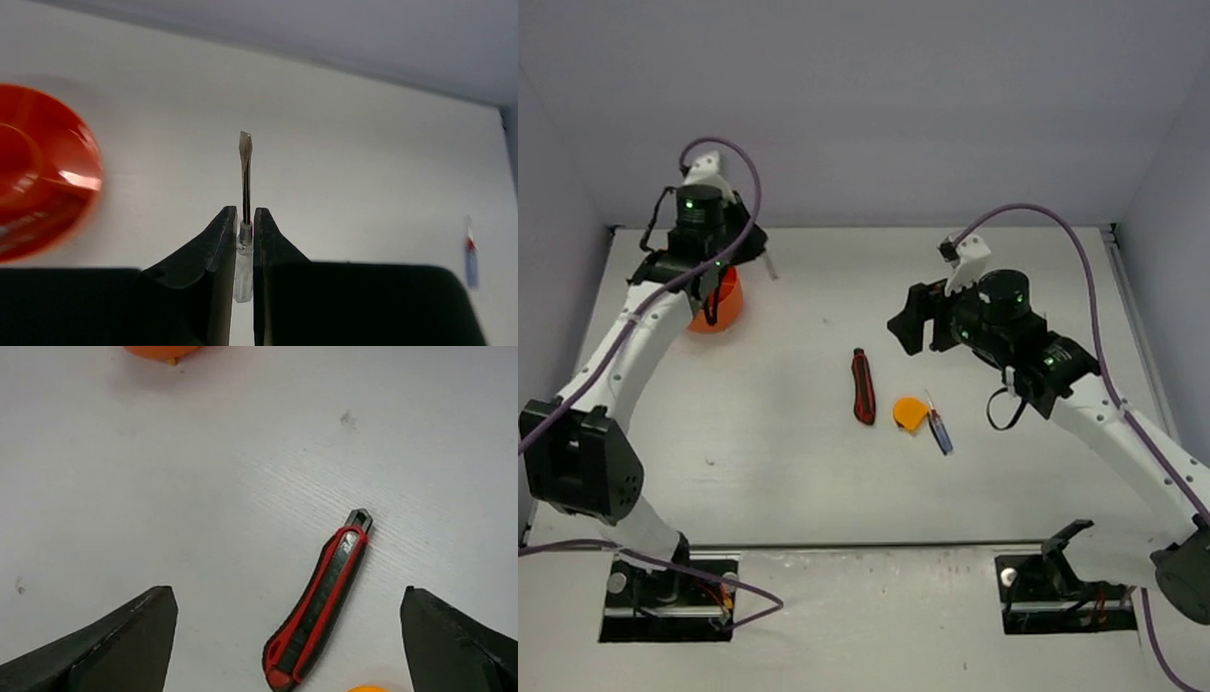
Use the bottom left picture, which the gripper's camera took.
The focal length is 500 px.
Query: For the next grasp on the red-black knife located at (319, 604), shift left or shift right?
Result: right
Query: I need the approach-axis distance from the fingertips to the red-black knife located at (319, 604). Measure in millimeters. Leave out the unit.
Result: 131
